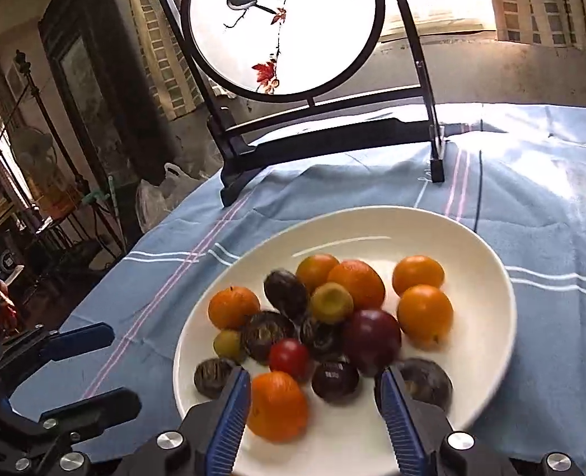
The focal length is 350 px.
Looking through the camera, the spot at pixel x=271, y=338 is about 24.4 centimeters away.
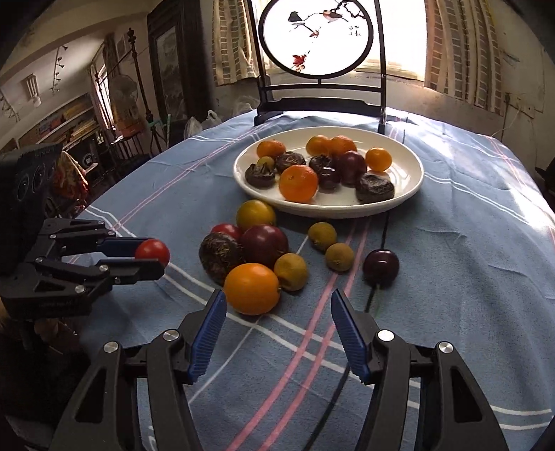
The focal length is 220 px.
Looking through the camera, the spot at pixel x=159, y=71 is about 135.1 centimeters away.
